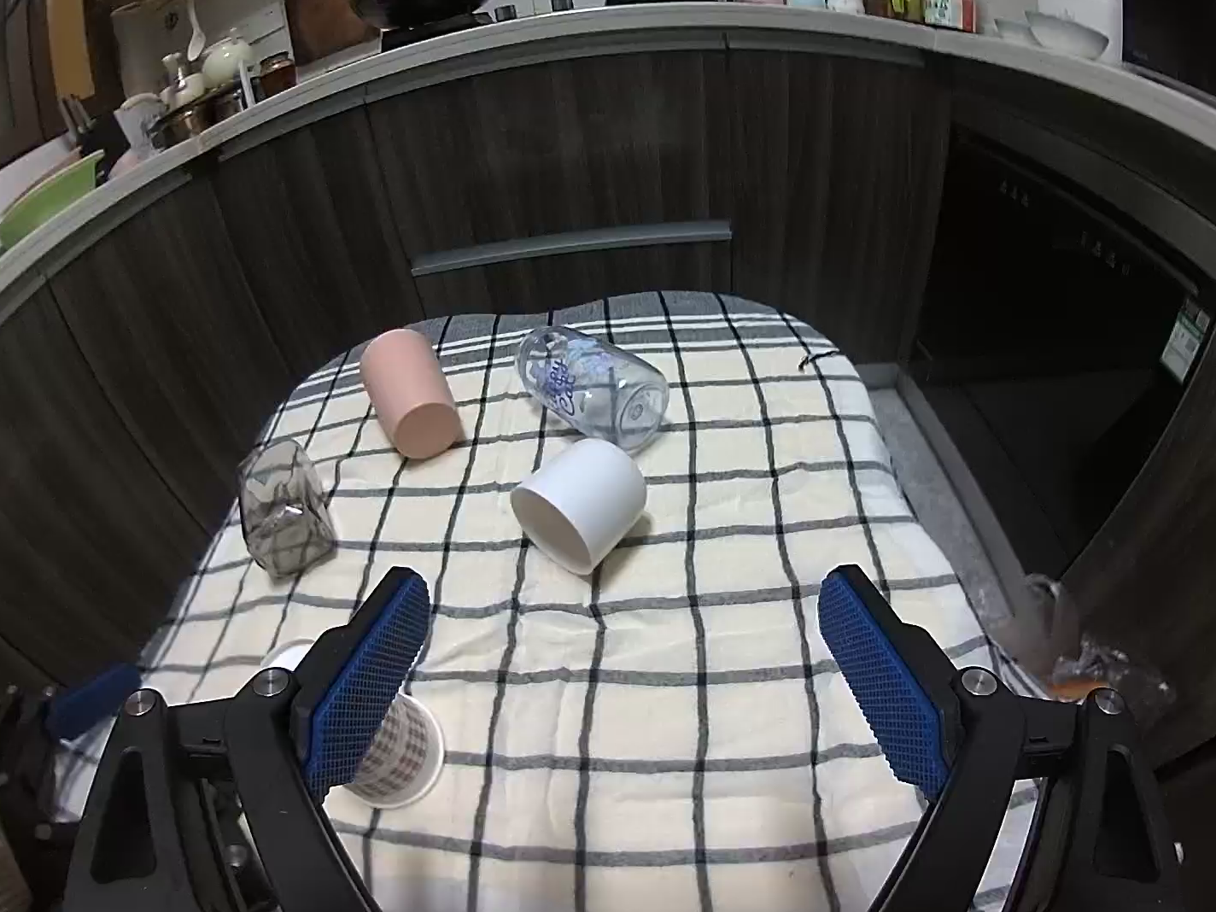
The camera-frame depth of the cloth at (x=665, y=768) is 22.7 cm.
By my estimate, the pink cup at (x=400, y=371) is 40.7 cm from the camera.
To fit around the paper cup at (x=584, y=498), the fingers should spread 8.4 cm.
